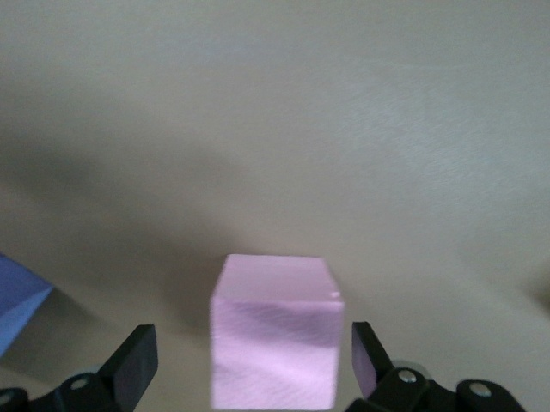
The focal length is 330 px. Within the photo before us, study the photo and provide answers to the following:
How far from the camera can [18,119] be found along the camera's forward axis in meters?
0.191

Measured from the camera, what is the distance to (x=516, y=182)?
0.680 ft

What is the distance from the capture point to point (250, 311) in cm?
15.0

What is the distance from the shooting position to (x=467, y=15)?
188 mm

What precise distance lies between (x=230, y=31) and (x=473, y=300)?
0.229 m

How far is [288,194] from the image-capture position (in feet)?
0.672

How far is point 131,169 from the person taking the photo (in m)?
0.199

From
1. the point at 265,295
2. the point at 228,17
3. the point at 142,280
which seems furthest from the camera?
the point at 142,280

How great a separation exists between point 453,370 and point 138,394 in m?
0.209

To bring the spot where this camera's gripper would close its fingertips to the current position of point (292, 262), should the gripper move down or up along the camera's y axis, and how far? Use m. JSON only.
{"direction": "up", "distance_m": 0.026}

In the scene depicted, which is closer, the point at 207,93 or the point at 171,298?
the point at 207,93

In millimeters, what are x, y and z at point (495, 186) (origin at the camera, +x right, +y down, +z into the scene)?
(137, -13, 207)

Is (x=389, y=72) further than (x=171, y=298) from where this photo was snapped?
No

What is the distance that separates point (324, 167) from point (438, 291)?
0.113 meters

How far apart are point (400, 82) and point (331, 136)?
5.1cm

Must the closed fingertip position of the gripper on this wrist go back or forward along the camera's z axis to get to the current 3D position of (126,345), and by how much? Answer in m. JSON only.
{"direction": "back", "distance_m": 0.037}

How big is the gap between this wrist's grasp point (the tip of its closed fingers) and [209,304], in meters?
0.063

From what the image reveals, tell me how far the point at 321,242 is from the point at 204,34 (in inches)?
5.53

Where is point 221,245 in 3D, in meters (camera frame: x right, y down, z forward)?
(-0.035, 0.024, 0.210)

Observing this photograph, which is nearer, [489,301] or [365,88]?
[365,88]

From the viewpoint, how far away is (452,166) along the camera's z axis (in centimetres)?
20.4

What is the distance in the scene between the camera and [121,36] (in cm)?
18.5

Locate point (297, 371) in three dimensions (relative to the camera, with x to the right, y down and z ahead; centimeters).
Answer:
(1.0, 7.7, 15.6)

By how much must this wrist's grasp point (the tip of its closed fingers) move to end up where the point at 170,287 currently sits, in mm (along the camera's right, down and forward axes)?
(-58, -8, 50)

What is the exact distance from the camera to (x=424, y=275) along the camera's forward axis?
21.7cm

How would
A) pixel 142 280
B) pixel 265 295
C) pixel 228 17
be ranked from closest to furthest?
pixel 265 295 → pixel 228 17 → pixel 142 280

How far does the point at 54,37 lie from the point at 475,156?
25.6cm
